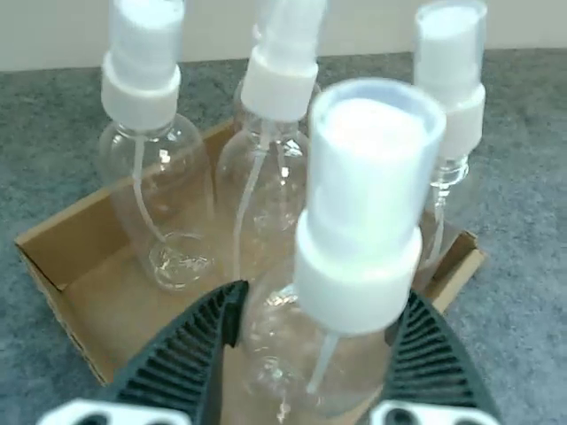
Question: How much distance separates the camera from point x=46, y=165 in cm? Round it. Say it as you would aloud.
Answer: Twenty-six centimetres.

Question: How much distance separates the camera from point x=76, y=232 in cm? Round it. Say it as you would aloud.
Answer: Nineteen centimetres.

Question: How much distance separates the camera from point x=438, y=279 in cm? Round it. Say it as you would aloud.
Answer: Twenty centimetres.

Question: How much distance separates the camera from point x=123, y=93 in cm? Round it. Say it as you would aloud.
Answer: Twelve centimetres.

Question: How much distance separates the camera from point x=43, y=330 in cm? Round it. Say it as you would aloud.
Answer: Twenty centimetres.

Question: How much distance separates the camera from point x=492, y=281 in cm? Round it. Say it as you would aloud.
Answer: Twenty-three centimetres.

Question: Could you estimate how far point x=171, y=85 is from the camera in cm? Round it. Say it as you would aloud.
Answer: Twelve centimetres.

